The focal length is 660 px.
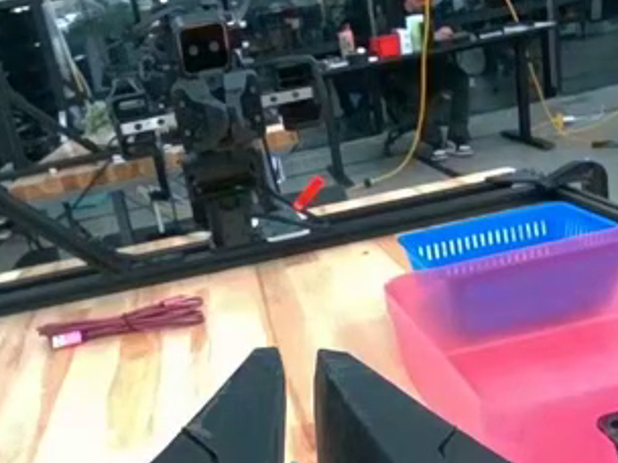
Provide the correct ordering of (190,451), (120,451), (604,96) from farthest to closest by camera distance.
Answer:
(604,96)
(120,451)
(190,451)

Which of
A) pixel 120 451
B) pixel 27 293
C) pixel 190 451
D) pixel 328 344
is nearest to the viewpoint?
pixel 190 451

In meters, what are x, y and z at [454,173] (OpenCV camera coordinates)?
(0.916, -0.364, 4.366)

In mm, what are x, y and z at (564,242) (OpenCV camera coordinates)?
(181, 9, 491)

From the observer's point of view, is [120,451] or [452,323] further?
[452,323]

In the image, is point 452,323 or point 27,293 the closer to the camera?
point 452,323

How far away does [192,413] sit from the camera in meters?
0.466

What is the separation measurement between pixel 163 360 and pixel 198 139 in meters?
0.243

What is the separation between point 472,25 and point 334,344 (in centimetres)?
459.3

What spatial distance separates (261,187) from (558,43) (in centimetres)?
494.5

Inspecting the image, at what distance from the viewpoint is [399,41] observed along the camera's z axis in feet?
14.423

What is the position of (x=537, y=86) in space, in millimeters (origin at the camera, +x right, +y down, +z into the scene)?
(1719, -1095, 5268)

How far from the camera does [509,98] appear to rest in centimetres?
526.1

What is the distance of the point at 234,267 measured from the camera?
0.755m

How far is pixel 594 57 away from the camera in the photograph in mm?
5198

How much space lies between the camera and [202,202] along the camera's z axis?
29.57 inches

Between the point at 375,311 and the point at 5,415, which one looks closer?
the point at 5,415

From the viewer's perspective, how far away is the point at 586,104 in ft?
17.166

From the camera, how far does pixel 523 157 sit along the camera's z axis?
175.37 inches

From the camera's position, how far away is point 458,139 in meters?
4.906

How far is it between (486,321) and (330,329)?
133 millimetres

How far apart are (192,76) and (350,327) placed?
0.260 meters

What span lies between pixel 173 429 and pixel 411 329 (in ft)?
0.584
